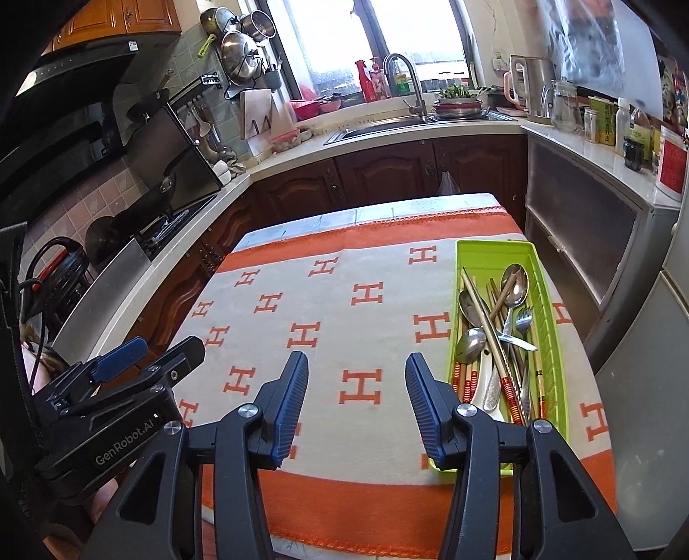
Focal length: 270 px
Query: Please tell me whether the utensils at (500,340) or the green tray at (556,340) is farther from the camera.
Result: the utensils
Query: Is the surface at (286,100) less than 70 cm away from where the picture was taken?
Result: no
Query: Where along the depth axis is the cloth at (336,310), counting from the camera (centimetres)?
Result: about 38.2 cm
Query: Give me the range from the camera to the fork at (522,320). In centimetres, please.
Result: about 25.8 cm
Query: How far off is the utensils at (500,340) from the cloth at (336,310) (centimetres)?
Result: about 22.7 cm
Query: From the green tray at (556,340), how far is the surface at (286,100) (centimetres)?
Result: about 161.2 cm
